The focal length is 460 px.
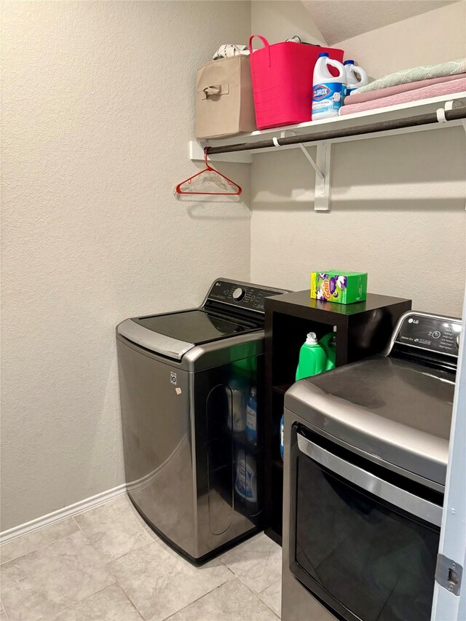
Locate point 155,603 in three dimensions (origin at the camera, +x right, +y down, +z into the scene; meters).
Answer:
(-0.27, 1.01, 1.59)

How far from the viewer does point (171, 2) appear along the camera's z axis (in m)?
1.99

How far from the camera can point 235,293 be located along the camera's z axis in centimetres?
216

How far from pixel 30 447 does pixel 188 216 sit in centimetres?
123

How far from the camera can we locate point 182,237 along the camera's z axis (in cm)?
220

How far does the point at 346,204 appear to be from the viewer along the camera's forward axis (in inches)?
77.4

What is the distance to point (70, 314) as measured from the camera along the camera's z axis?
1909 mm

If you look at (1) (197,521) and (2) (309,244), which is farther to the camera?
(2) (309,244)

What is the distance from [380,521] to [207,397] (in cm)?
77

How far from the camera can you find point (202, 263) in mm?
2293

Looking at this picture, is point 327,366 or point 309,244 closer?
point 327,366

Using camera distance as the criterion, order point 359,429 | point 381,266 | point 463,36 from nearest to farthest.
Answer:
point 359,429
point 463,36
point 381,266

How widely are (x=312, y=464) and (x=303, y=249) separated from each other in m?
1.23

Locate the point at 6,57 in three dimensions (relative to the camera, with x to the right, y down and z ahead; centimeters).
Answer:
(-81, -90, 163)

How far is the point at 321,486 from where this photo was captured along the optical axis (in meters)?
1.17

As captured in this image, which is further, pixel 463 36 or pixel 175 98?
pixel 175 98

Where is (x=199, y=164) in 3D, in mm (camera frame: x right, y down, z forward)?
(-161, -707, 2225)

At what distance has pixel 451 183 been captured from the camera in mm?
1607

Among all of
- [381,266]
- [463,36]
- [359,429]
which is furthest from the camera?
[381,266]

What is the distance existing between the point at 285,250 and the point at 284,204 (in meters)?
0.22

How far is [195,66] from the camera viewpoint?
2117 mm

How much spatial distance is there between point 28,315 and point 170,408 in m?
0.68

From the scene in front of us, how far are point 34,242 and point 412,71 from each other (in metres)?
1.44
